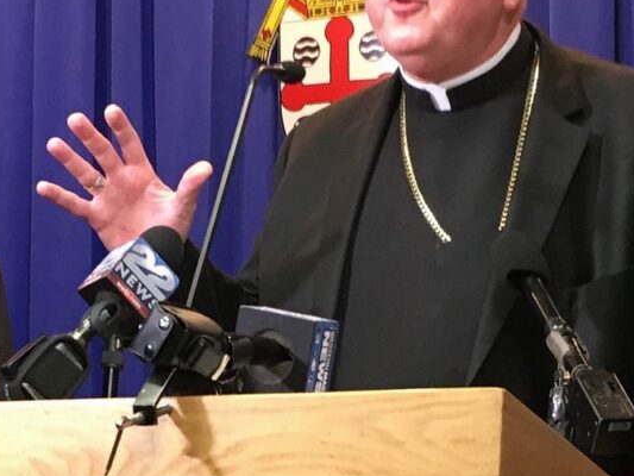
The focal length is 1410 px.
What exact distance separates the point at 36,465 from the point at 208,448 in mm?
162

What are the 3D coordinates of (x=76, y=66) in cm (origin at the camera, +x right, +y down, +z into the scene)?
(-62, -44, 362)

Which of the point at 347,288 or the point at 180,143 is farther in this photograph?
the point at 180,143

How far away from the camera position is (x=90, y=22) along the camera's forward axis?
363 cm

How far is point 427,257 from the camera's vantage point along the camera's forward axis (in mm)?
1957

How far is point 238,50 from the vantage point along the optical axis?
3.44 m

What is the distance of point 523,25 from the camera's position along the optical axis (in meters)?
2.12

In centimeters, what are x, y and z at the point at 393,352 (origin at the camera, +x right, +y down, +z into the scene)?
(10, 15, 190)

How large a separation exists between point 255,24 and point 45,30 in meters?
0.63

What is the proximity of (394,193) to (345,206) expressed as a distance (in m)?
0.10

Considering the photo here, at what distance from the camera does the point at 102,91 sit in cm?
368

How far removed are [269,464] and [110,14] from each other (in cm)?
276

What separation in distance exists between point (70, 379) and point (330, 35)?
2.19m

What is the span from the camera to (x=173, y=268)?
4.82ft

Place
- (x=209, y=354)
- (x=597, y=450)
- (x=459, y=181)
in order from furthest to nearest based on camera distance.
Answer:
(x=459, y=181) > (x=597, y=450) > (x=209, y=354)

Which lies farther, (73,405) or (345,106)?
(345,106)

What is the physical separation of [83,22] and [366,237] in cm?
183

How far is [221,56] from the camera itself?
3465 millimetres

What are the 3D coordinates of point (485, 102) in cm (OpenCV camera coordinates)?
(25, -20, 212)

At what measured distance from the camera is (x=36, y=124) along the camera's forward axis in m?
3.65

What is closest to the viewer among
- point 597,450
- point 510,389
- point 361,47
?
point 597,450

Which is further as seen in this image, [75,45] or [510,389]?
[75,45]

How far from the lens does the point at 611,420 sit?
1258 mm
